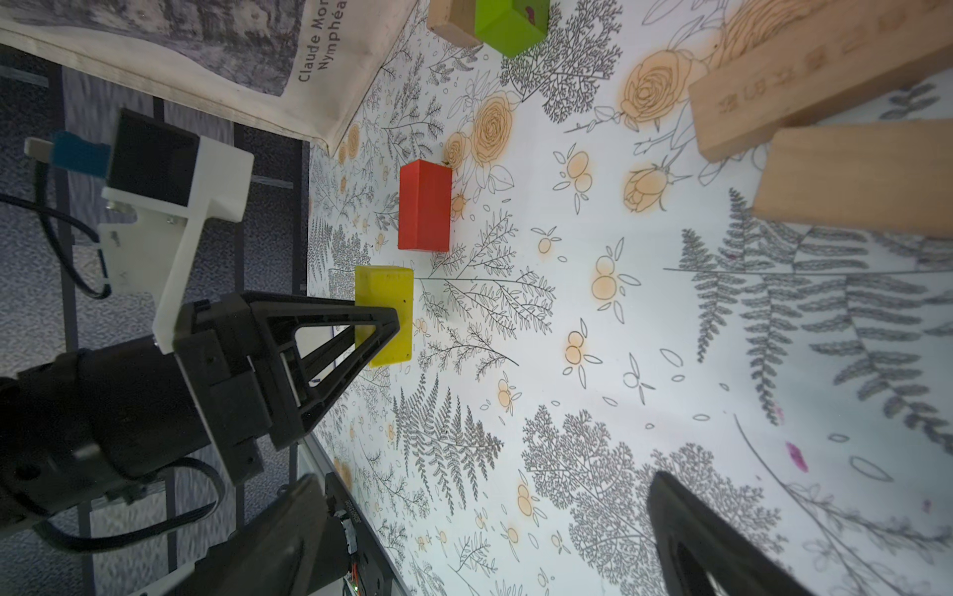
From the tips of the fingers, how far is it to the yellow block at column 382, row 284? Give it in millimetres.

roughly 141 mm

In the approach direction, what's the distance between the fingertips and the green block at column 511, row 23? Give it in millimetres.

roughly 161 mm

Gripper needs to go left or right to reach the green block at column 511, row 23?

right

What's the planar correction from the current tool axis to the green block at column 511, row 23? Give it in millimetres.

right: 14 mm and up: 132 mm

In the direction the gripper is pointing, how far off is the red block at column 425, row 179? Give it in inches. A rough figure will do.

roughly 7 in

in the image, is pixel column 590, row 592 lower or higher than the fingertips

lower

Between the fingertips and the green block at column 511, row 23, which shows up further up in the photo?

the green block at column 511, row 23

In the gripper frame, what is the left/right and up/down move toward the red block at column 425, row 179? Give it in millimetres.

left: 43 mm and up: 53 mm

